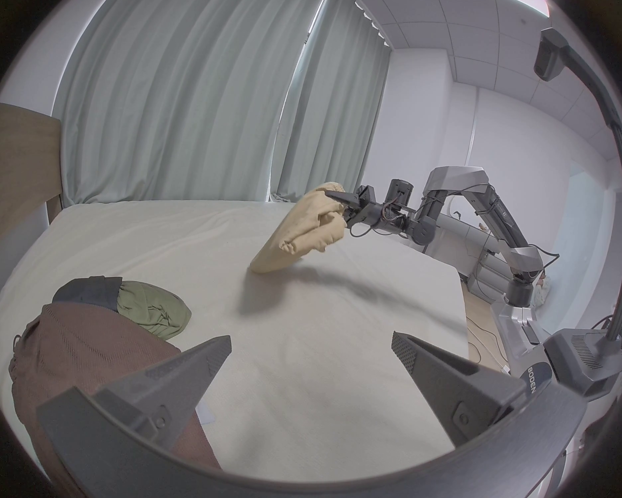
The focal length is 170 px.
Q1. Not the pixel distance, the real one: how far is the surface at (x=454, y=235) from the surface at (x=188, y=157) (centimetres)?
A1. Around 301.8 centimetres

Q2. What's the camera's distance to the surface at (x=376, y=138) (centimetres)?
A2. Around 191.9 centimetres

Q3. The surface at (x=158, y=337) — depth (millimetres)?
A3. Around 178 millimetres

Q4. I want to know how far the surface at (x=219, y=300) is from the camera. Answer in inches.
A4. Around 12.1 inches

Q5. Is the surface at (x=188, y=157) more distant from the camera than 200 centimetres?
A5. Nope

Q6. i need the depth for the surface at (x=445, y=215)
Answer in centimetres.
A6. Around 196.7 centimetres

